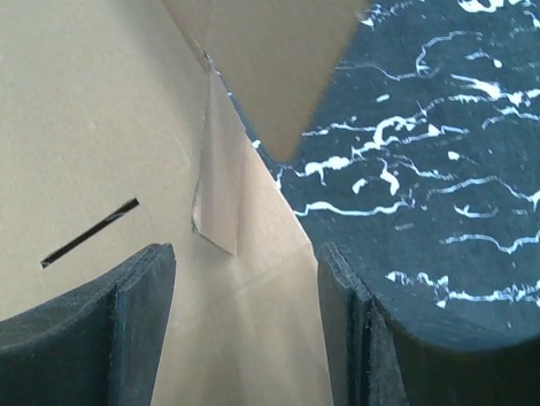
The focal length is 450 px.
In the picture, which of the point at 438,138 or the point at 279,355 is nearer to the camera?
the point at 279,355

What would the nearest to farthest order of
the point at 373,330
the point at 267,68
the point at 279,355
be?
the point at 373,330
the point at 267,68
the point at 279,355

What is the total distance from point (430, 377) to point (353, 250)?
207 millimetres

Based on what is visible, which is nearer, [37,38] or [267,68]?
[267,68]

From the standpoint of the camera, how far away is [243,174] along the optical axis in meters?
0.20

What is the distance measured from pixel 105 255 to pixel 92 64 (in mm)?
103

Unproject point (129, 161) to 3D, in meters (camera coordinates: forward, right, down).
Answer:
(0.220, -0.069, -0.020)

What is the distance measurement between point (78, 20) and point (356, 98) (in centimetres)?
17.5

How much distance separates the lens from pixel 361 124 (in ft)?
0.96

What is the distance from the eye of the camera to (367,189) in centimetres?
27.6

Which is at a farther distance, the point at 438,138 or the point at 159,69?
the point at 438,138

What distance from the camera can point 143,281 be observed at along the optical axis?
0.11 meters

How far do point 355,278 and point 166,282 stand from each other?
64 mm

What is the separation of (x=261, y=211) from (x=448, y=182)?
144 millimetres

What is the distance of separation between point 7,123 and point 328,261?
20.4cm

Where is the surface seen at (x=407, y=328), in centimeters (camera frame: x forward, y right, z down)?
(7.5, 2.3, 2.1)

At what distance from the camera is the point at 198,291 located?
0.20 meters

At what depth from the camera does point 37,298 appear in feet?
0.71

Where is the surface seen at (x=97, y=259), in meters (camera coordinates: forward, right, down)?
(0.212, -0.082, 0.027)

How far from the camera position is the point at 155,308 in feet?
0.42

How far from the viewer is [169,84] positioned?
0.733ft

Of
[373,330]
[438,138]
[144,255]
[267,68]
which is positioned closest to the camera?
[373,330]

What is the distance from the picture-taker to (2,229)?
0.752 feet
